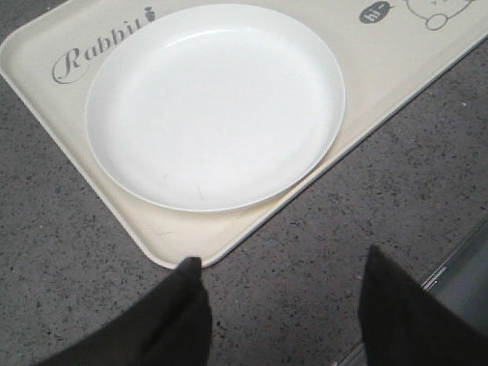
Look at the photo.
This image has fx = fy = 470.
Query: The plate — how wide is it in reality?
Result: 183 mm
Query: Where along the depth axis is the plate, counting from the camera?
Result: 355 mm
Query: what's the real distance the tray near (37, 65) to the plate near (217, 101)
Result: 154 mm
